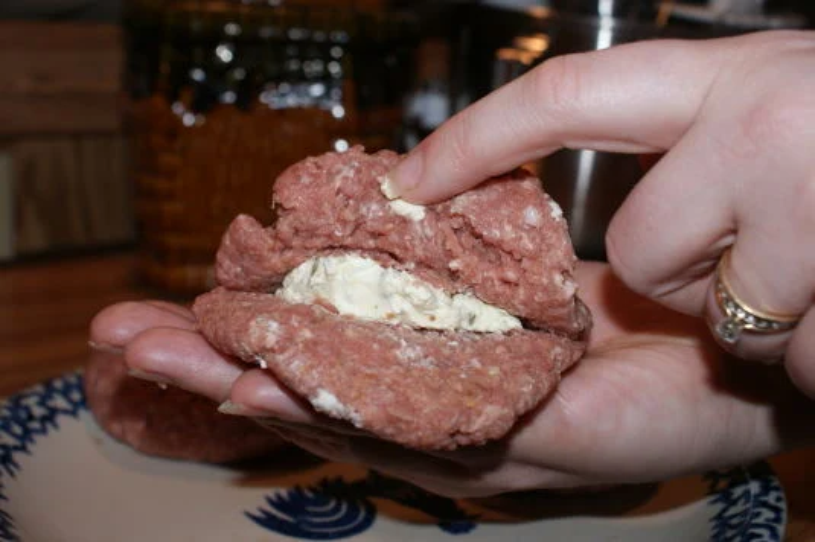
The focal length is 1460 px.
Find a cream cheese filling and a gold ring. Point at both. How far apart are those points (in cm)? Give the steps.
Cream cheese filling: at (389, 297), depth ≈ 36.3 cm
Gold ring: at (744, 311), depth ≈ 34.7 cm
Difference in the image plane ≈ 8.5 cm
Depth difference = 36.3 - 34.7 = 1.6 cm
Distance = √(difference in the image plane² + depth difference²) = √(8.5² + 1.6²) = 8.6 cm
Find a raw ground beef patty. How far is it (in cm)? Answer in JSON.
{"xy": [389, 355], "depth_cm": 34.2}
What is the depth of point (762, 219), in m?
0.330
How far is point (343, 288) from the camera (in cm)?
36.2
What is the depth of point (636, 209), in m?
0.348
